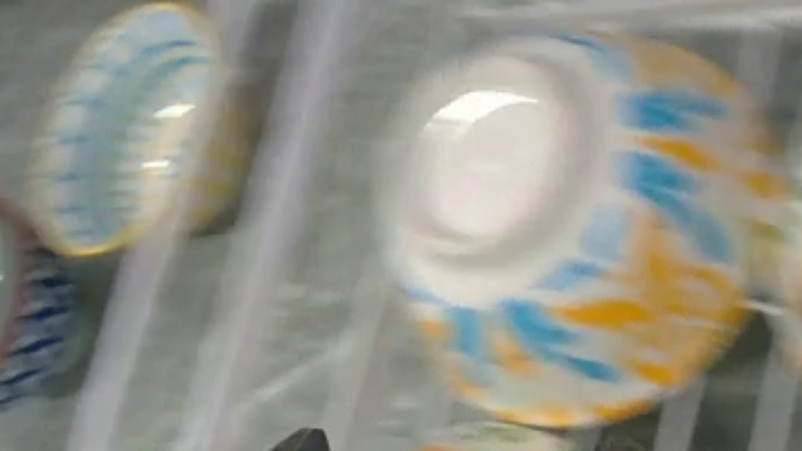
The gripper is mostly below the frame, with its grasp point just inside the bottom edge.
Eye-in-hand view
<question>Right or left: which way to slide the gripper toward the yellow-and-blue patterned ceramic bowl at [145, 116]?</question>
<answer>left</answer>
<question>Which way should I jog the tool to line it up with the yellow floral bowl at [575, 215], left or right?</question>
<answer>right</answer>
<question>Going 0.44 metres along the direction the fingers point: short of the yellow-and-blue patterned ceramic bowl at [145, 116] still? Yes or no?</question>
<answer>no</answer>
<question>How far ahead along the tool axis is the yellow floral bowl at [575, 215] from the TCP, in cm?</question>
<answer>7.4 centimetres</answer>
